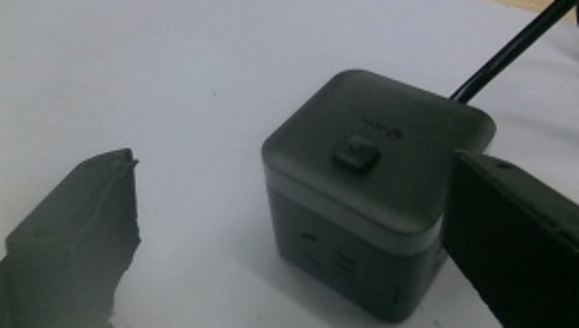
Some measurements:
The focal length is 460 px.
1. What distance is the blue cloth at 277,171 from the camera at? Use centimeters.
blue cloth not found
2. how far away is the cube at 372,183 from the camera in this shot
Use centimeters.
13.8
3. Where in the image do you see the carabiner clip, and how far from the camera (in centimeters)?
carabiner clip not found
